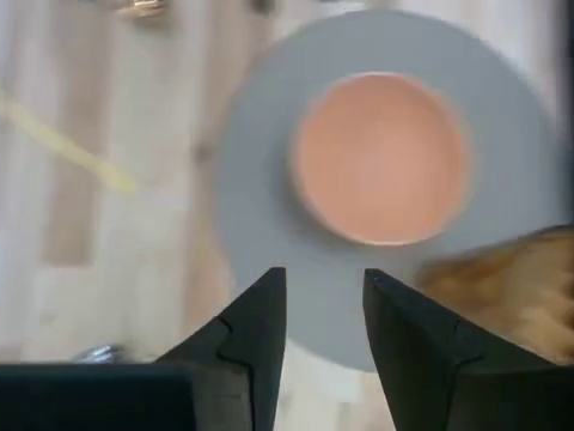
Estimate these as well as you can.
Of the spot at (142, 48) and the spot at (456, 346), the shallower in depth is the spot at (456, 346).
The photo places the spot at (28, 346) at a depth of thirty-three centimetres.
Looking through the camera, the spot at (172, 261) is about thirty-five centimetres away.
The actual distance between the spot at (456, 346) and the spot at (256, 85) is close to thirty-four centimetres.
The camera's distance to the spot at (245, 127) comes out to thirty-six centimetres.
